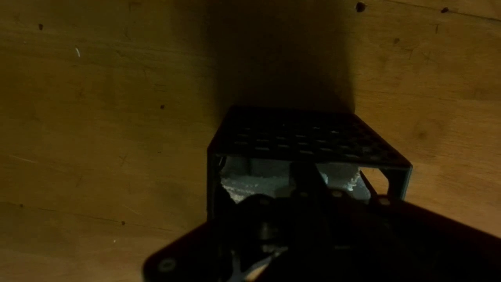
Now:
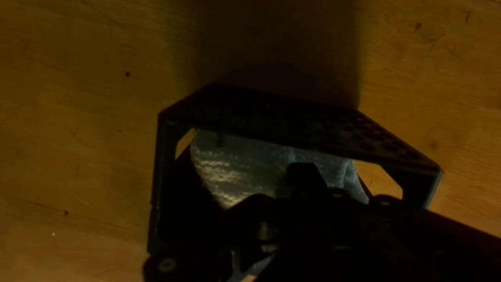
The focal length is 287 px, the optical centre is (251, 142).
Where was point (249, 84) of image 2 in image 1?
[262, 103]
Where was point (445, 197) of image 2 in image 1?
[437, 177]
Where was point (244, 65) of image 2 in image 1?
[256, 89]
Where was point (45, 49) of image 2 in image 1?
[95, 95]
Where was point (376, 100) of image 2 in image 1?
[369, 104]
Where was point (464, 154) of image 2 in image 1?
[449, 139]
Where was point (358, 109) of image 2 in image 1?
[355, 113]
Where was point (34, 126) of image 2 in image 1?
[91, 157]
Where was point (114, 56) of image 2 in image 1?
[150, 94]
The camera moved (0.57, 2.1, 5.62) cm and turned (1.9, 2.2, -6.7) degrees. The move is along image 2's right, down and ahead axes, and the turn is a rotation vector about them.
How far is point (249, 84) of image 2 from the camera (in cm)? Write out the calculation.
In image 1: (262, 103)
Lens distortion: small
Corrected for the turn = (262, 103) rotated by (-1.9, -2.2, 6.7) degrees = (255, 114)
Disparity in y = 114 - 84 = 30 px
Pixels from centre = 114 - 142 = -28 px
Depth = (focal length * move down - pixels from centre * move ahead) / disparity = (287 * 2.1 - (-28) * 5.62) / 30 = (602.7 - (-157.36)) / 30 = 760.06 / 30 = 25.3 cm
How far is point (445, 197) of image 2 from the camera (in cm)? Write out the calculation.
In image 1: (437, 177)
Lens distortion: small
Corrected for the turn = (437, 177) rotated by (-1.9, -2.2, 6.7) degrees = (417, 206)
Disparity in x = 417 - 445 = -28 px
Pixels from centre = 417 - 251 = 166 px
Depth = (focal length * move right - pixels from centre * move ahead) / disparity = (287 * 0.57 - 166 * 5.62) / (-28) = (163.59 - 932.92) / (-28) = -769.33 / (-28) = 27.5 cm
